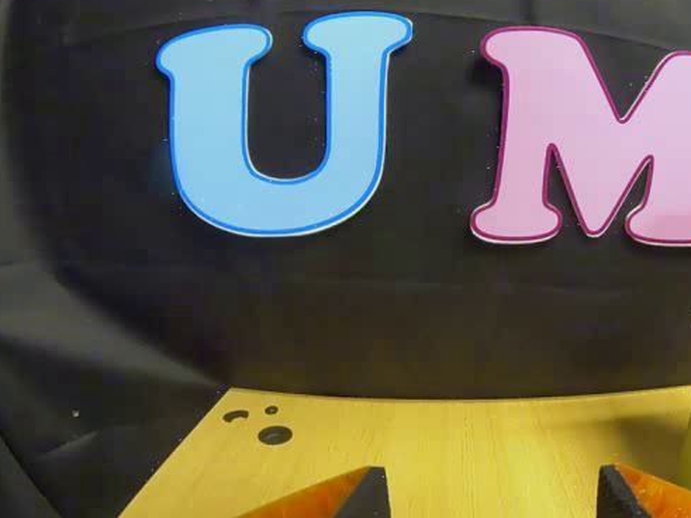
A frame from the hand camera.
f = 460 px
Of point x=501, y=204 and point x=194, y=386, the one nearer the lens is point x=501, y=204.
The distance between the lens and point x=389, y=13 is 47.3 centimetres.
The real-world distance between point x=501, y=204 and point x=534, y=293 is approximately 14.5 centimetres.
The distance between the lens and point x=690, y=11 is 38.5 centimetres.
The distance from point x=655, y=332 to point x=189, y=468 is 71.7 centimetres.
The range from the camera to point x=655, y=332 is 52.8 centimetres.
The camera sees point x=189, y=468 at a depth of 56.1 centimetres.
